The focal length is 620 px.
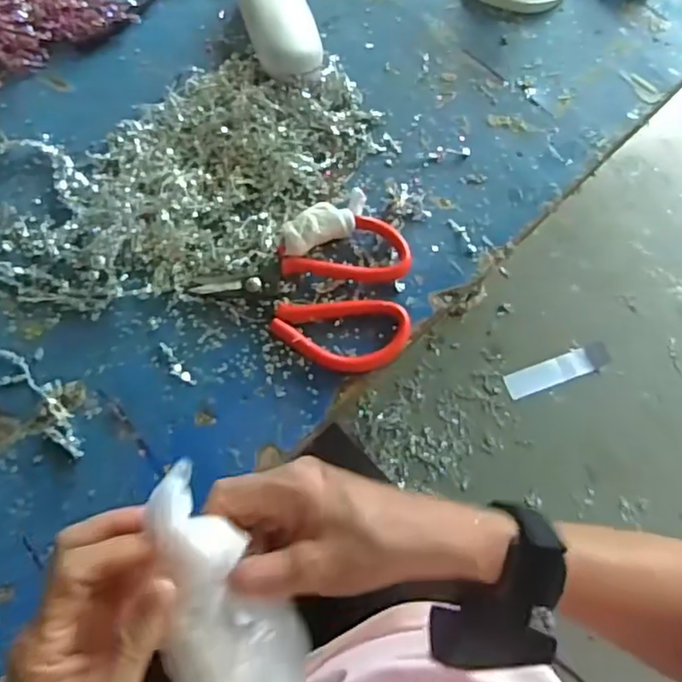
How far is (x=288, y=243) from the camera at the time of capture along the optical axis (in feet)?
1.623

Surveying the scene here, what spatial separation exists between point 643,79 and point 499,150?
6.75 inches

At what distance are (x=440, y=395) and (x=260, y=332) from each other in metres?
0.747

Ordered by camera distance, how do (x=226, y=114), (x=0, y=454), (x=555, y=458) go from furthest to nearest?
1. (x=555, y=458)
2. (x=226, y=114)
3. (x=0, y=454)

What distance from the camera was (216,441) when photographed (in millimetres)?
474

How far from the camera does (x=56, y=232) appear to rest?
0.518 m

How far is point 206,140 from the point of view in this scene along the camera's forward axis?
0.531m

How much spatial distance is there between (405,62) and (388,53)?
0.067ft

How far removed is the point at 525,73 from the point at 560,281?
2.531ft

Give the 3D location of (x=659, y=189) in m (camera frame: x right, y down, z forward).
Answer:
(0.713, -0.343, 1.336)

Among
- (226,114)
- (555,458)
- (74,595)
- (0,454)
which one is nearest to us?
(74,595)

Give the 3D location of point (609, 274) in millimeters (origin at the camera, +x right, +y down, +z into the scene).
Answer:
(556, -145, 1269)

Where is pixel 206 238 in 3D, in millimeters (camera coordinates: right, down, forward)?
(-112, -88, 508)

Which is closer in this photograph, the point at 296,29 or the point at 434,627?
the point at 434,627

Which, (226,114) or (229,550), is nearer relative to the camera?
(229,550)

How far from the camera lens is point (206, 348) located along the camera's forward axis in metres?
0.492

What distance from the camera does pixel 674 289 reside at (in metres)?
1.253

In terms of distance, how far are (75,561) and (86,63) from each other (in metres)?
0.472

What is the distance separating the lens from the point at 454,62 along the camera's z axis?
0.571 m

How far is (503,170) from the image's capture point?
0.535 meters

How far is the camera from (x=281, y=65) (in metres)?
0.529

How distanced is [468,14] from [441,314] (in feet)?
1.096
